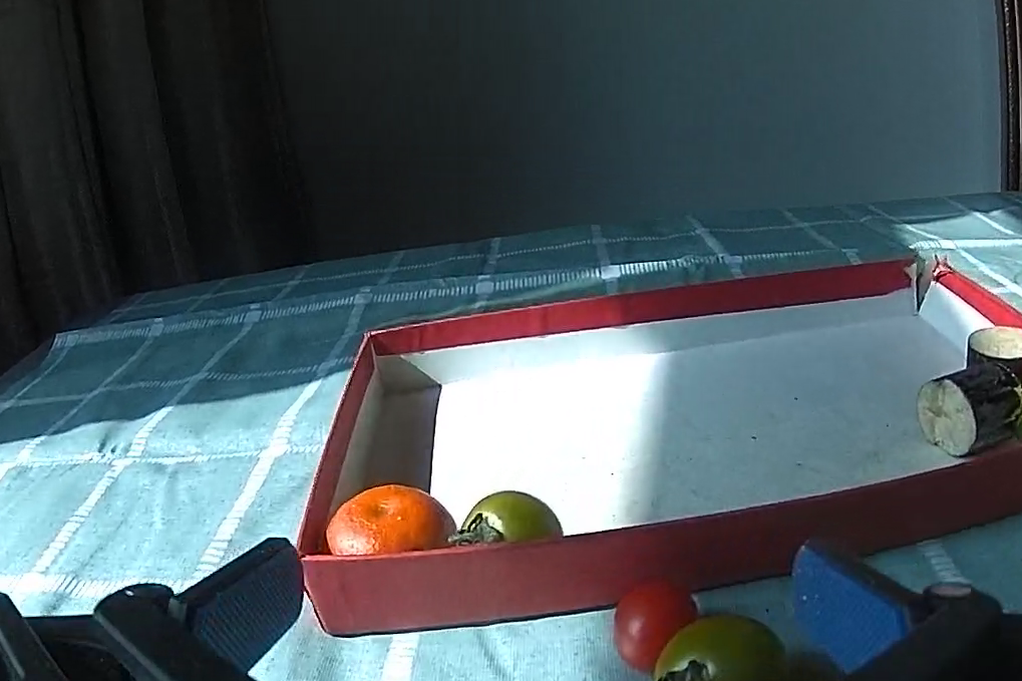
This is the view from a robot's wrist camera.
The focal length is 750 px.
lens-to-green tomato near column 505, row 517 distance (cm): 22.7
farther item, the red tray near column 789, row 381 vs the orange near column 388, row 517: red tray
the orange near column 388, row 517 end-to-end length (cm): 4.0
